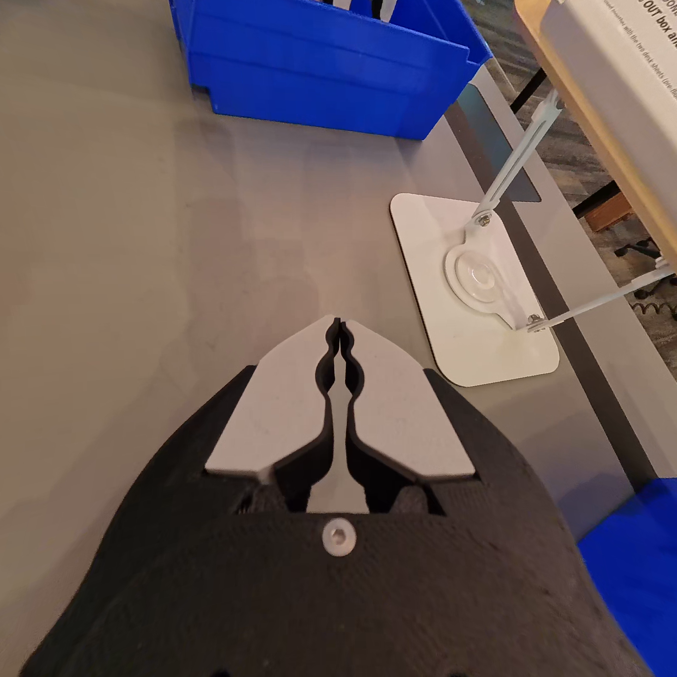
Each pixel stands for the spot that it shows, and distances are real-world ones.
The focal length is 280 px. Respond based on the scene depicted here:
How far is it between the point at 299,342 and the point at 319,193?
0.774 feet

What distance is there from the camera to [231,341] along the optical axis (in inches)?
8.26

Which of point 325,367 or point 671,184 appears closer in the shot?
point 325,367

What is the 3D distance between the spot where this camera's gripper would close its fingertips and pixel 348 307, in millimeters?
111

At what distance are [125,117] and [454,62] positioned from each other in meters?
0.318

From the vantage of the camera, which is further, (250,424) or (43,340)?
(43,340)

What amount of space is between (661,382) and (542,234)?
9.59 inches

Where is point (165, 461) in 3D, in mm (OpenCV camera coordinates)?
(-40, 29, 66)

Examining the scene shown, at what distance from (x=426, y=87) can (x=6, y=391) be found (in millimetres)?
440

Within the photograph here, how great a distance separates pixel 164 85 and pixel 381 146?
0.233 meters

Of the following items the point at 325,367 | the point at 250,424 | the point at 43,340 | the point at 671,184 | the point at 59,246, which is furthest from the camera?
the point at 59,246

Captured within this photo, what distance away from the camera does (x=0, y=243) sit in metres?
0.183

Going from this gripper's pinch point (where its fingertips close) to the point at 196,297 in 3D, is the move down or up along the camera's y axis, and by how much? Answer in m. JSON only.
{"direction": "up", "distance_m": 0.023}

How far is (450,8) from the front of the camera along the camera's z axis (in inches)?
12.78

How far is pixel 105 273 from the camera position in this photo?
19.8cm

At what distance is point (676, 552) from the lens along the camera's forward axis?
190 millimetres

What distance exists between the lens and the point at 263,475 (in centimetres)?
6.4

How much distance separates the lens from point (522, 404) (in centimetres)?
27.9

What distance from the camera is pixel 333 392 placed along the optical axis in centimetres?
22.2

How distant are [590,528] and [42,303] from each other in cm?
46.2

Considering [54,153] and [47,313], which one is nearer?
[47,313]

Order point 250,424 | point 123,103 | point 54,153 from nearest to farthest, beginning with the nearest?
point 250,424, point 54,153, point 123,103

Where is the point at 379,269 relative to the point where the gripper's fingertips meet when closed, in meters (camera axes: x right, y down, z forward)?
(0.040, -0.060, 0.135)

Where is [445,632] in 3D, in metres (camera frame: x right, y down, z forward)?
(0.015, 0.042, 0.040)

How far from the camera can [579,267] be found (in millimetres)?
400

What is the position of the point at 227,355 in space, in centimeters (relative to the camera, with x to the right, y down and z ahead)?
(-8.0, 1.2, 20.6)

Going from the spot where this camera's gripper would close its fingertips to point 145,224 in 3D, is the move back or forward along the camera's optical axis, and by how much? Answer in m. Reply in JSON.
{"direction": "forward", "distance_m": 0.075}
